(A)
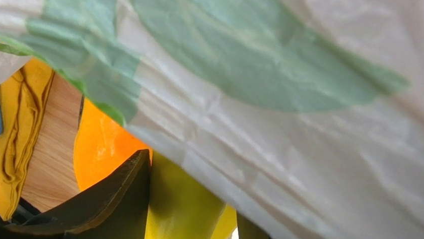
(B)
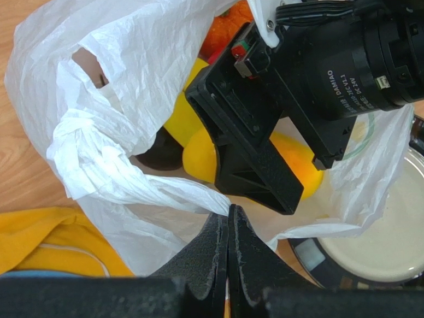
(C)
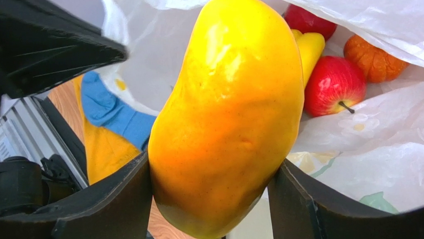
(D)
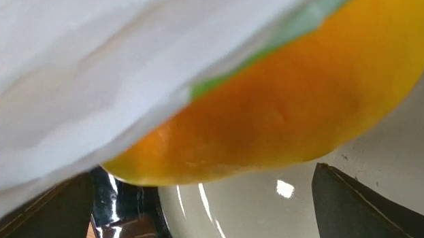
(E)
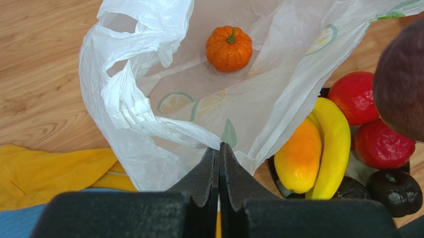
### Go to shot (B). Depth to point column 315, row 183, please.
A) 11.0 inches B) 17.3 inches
A

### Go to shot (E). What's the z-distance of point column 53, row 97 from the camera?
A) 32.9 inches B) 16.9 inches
B

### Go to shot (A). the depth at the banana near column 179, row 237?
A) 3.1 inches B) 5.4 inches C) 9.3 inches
B

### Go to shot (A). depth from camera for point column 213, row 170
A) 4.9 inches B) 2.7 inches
A

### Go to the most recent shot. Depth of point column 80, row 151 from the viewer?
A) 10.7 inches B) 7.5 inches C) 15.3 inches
C

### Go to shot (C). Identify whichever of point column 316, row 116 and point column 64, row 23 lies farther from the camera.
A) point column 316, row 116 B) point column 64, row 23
A

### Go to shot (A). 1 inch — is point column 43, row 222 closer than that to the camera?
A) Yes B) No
B

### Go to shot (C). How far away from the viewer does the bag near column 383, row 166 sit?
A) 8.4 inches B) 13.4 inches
A

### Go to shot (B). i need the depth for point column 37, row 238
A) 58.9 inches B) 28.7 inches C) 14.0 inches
C

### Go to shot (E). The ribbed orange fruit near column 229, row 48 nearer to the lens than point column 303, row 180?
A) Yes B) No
B

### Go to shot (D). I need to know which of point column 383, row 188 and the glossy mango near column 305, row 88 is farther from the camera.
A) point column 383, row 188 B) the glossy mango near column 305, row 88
A

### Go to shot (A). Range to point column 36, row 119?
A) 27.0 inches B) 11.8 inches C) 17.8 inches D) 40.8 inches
B

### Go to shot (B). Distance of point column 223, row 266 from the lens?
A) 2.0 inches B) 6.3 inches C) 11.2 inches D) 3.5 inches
D

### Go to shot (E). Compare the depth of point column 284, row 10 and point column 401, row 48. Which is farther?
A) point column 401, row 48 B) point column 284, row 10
B

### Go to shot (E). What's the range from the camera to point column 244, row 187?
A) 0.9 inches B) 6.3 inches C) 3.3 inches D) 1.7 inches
C

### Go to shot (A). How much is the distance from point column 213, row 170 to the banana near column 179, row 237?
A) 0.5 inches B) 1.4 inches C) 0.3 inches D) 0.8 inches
B

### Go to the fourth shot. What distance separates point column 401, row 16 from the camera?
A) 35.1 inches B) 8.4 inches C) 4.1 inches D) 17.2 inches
C

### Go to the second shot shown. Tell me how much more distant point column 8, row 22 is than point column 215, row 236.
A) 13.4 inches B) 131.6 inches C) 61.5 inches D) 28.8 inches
A

